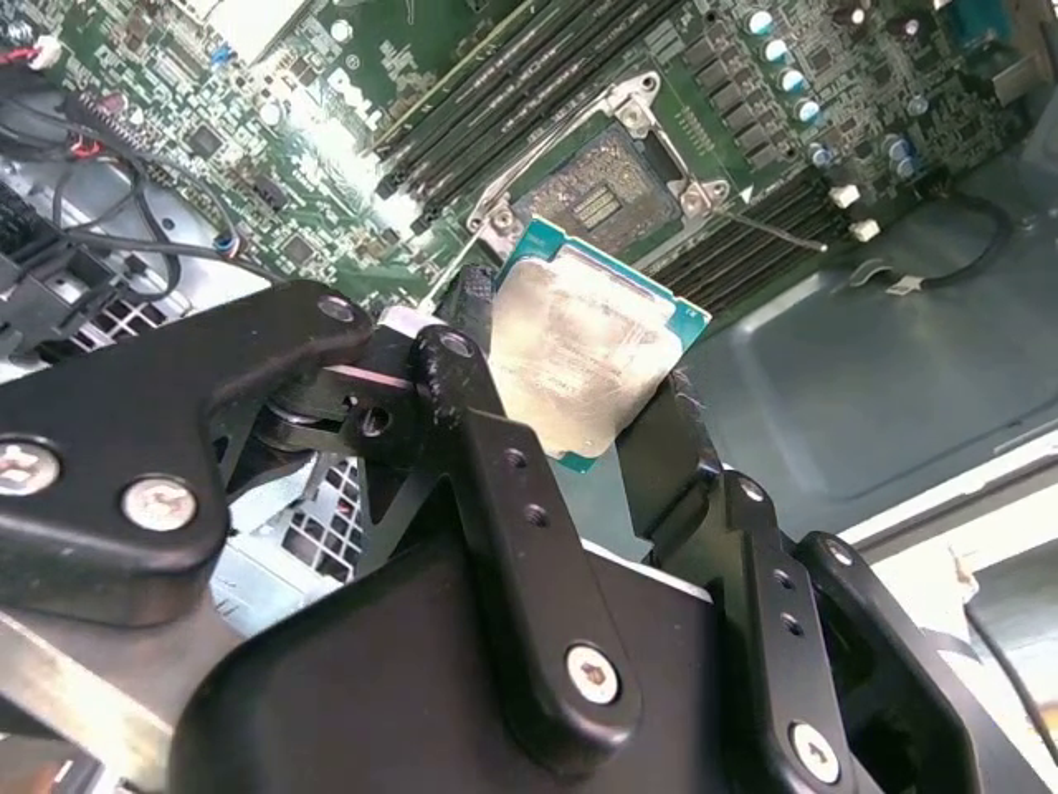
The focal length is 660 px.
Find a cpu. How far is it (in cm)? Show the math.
Location: (584, 348)
Opposite edges: (493, 305), (649, 396)
Span in the image = sqrt((649 - 493)^2 + (396 - 305)^2) = 181 px
Actual span ≈ 4.1 cm
Distance = focal length * actual span / span in the image = 660 * 4.1 / 181 = 15.0 cm
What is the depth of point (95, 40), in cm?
26.0
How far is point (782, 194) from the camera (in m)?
0.29
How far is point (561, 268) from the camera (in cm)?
13.4
